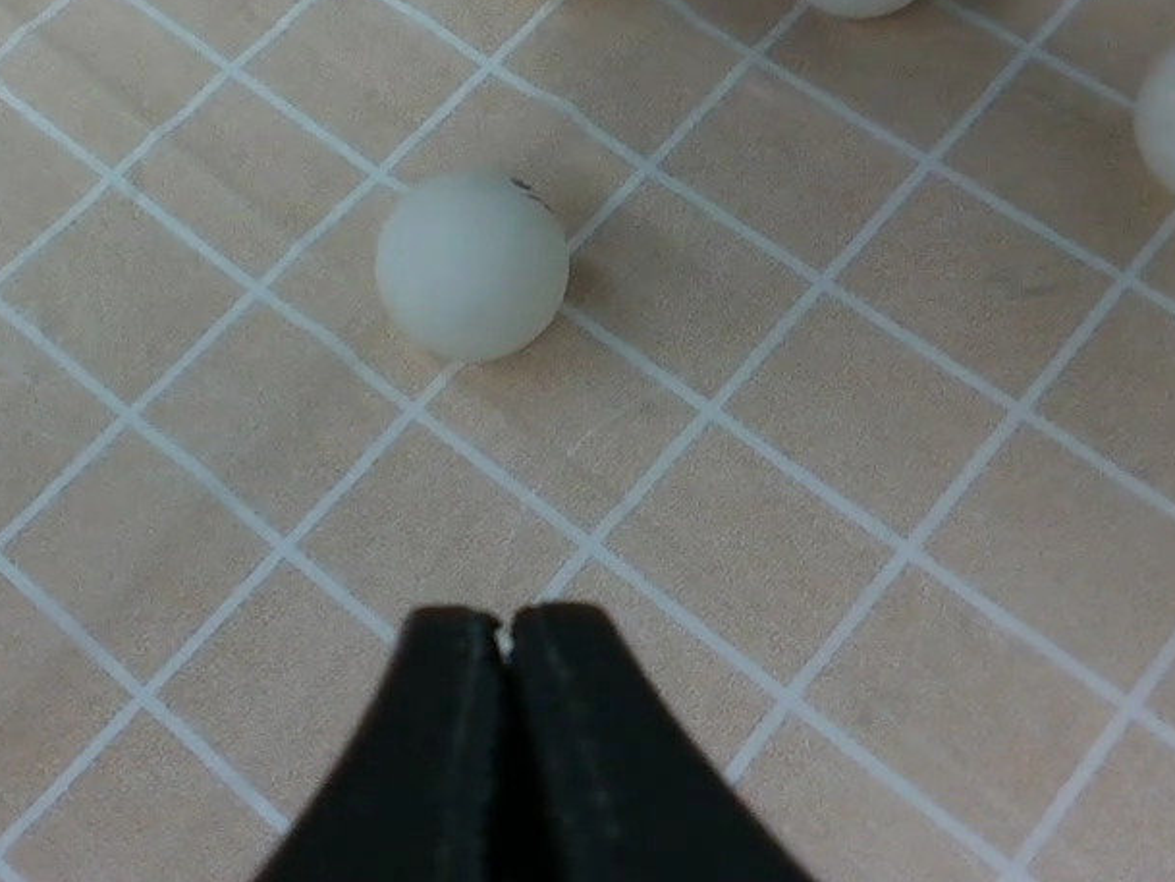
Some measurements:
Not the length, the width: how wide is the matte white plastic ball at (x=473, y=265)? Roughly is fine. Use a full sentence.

The matte white plastic ball at (x=473, y=265) has a width of 4 centimeters.

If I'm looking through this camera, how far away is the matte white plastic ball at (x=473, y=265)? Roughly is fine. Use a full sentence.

The camera sees the matte white plastic ball at (x=473, y=265) at a depth of 35 centimeters.

